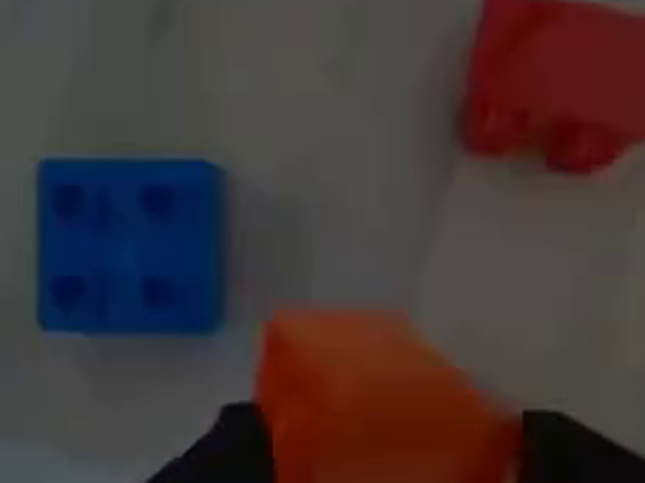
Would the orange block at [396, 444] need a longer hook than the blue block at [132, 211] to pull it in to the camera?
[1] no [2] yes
1
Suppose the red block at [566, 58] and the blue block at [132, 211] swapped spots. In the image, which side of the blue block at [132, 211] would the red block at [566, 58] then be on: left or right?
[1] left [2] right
1
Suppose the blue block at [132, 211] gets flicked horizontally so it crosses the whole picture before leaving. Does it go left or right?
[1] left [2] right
2
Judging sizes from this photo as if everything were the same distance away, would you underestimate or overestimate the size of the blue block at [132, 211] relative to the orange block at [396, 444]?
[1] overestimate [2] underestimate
2
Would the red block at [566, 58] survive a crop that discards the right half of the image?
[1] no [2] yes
1
